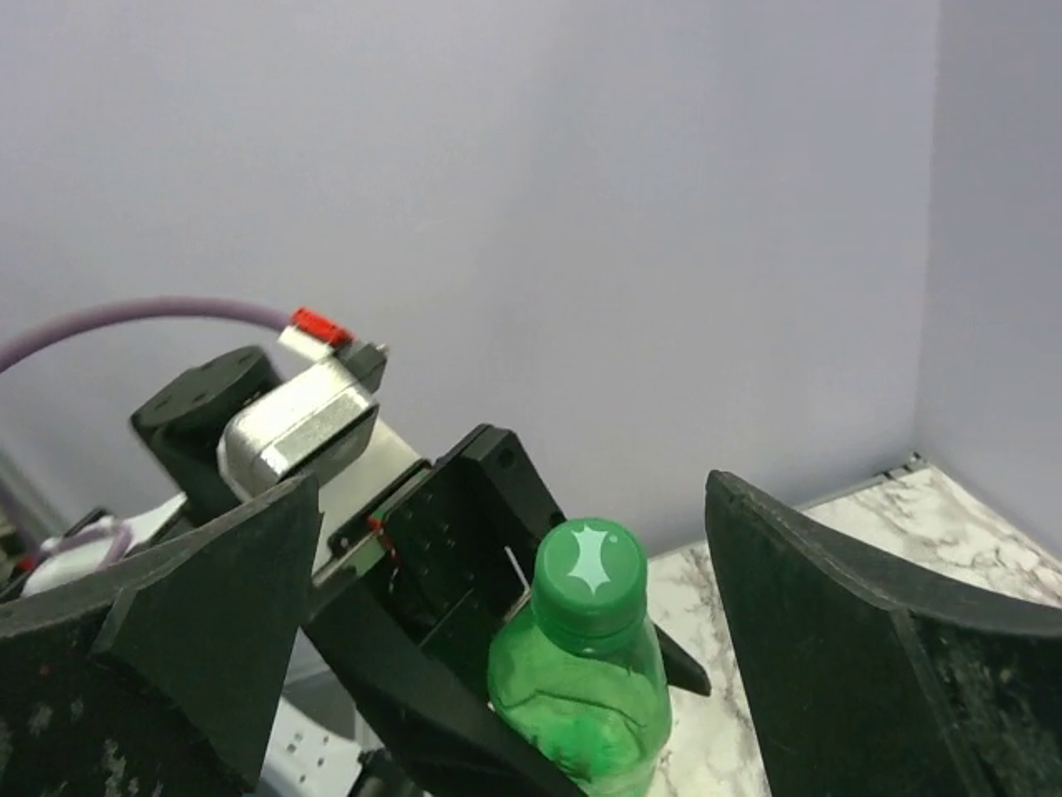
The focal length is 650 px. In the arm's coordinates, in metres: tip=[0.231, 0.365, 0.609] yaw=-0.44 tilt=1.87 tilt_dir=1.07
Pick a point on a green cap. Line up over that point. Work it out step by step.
Green cap: at (591, 565)
Going straight down, the gripper lands at: (548, 614)
Gap right in the picture ~ 0.014 m
Gap up in the picture ~ 0.002 m
Picture right, in the arm's axes = (cos(yaw), sin(yaw)) = (cos(-0.44), sin(-0.44)) = (0.905, -0.426)
Picture up, in the arm's axes = (-sin(yaw), cos(yaw)) = (0.426, 0.905)
Move = gap right * picture right + gap up * picture up = 0.014 * (0.905, -0.426) + 0.002 * (0.426, 0.905) = (0.014, -0.004) m
Goal = tip + move = (0.231, 0.365) + (0.014, -0.004) = (0.245, 0.361) m
Length of the move = sqrt(0.014**2 + (-0.004)**2) = 0.015 m
Lined up already (within 0.02 m)? 0.015 < 0.02, so yes
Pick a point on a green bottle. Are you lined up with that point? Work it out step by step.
Green bottle: at (576, 679)
Going straight down, the gripper lands at: (548, 614)
Gap right in the picture ~ 0.003 m
Gap up in the picture ~ -0.001 m
Picture right, in the arm's axes = (cos(yaw), sin(yaw)) = (cos(-0.44), sin(-0.44)) = (0.905, -0.426)
Picture up, in the arm's axes = (-sin(yaw), cos(yaw)) = (0.426, 0.905)
Move = gap right * picture right + gap up * picture up = 0.003 * (0.905, -0.426) + (-0.001) * (0.426, 0.905) = (0.002, -0.002) m
Goal = tip + move = (0.231, 0.365) + (0.002, -0.002) = (0.233, 0.363) m
Length of the move = sqrt(0.002**2 + (-0.002)**2) = 0.003 m
Lined up (within 0.02 m)? 0.003 < 0.02, so yes
